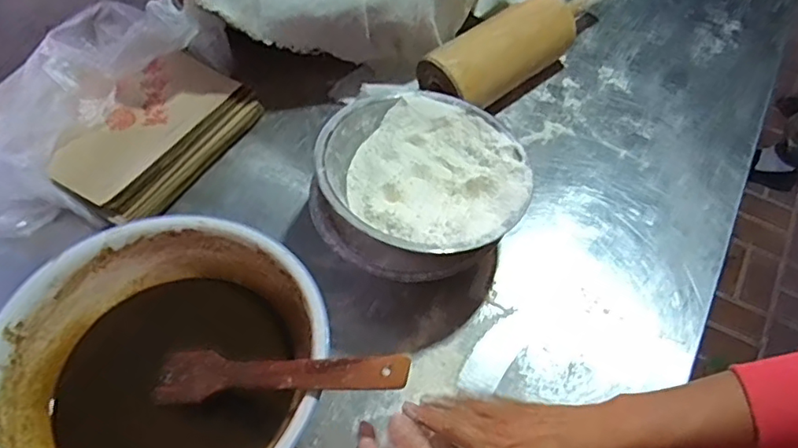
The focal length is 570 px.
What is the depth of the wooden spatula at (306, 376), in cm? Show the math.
Edges: (158, 379), (410, 361)
True size ≈ 19.6 cm
Size in pixels = √((410 − 158)² + (379 − 361)²) = 253 px
Depth = focal length × true size ÷ size in pixels = 570 × 19.6 ÷ 253 = 44.2 cm
